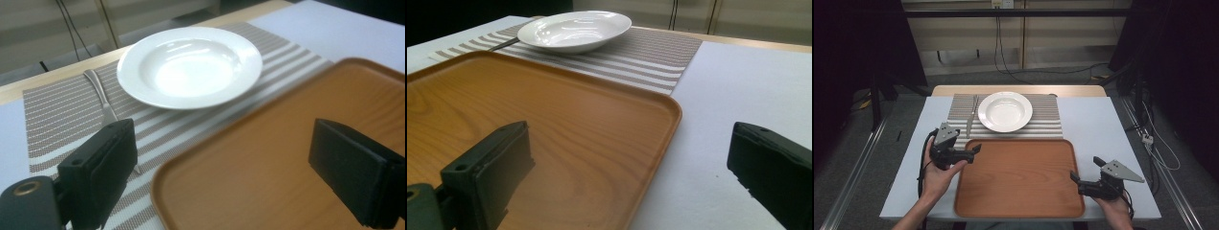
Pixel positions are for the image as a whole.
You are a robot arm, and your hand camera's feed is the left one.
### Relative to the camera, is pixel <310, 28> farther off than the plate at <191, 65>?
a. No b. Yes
b

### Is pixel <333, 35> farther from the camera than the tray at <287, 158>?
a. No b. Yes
b

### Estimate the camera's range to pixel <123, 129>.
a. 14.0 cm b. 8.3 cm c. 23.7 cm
b

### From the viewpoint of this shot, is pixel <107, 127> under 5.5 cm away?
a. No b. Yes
a

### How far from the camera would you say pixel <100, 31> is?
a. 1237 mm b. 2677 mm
a

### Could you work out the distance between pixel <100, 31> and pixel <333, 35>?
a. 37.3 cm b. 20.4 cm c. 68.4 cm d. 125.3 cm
d

